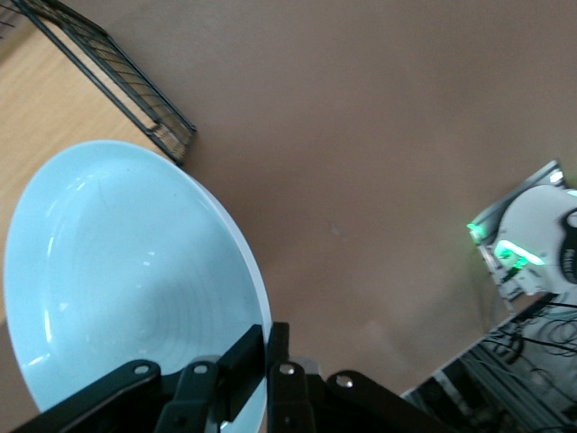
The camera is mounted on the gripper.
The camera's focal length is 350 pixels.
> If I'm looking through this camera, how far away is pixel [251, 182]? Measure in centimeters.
51.2 centimeters
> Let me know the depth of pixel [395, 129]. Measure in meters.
0.530 meters
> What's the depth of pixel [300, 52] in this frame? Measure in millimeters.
465 millimeters
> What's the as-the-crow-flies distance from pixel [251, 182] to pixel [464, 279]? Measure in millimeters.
449 millimeters
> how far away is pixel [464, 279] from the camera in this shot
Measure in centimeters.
66.2 centimeters
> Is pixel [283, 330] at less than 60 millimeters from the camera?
Nope
